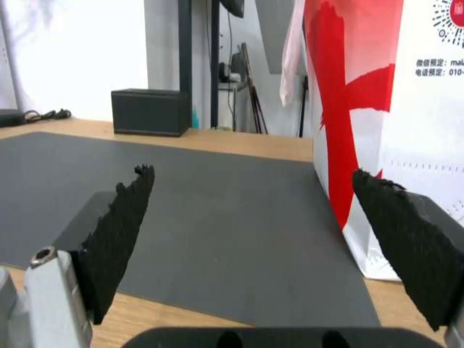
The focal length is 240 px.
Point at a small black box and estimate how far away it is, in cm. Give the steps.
Position in the image: (142, 111)
Edges: (112, 110), (190, 114)
Apparent size = sqrt((190 - 112)**2 + (114 - 110)**2) = 78 px
Physical size ~ 22.8 cm
Distance from the camera = focal length * physical size / apparent size = 240 * 22.8 / 78 = 70.2 cm
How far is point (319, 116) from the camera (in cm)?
30.0
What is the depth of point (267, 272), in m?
0.254
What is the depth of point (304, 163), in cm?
54.0
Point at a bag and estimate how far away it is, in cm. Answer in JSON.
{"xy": [387, 83], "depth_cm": 20.7}
